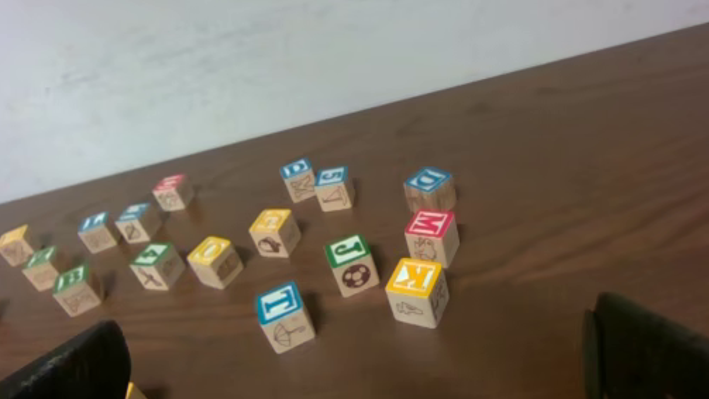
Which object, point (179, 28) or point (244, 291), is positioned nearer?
point (244, 291)

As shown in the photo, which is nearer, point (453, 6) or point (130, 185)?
point (453, 6)

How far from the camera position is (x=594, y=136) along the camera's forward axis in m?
0.43

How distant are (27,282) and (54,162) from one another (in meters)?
0.25

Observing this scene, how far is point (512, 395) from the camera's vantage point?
0.25 meters

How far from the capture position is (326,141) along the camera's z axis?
57.2 cm

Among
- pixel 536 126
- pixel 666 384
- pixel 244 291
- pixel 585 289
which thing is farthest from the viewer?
pixel 536 126

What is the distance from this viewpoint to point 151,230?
1.601 feet

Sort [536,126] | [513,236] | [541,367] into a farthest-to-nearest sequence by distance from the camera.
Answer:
1. [536,126]
2. [513,236]
3. [541,367]

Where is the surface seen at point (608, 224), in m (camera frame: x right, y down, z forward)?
(0.183, 0.018, 0.334)

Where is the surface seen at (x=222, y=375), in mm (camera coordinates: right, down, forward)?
(-91, 120, 314)

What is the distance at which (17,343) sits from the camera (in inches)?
15.78

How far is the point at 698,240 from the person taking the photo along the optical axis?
0.30 metres

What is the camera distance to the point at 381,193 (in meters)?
0.44

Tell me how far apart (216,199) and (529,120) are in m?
0.35

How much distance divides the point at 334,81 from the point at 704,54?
0.42 m

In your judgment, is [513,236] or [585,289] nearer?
[585,289]

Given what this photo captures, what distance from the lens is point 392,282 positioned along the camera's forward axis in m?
0.30

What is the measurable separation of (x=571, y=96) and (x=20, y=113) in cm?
71.6

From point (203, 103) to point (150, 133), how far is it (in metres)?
0.10

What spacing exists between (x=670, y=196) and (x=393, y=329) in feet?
0.74

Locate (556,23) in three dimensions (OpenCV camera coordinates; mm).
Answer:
(248, -218, 559)

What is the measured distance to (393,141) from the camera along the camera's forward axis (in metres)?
0.53
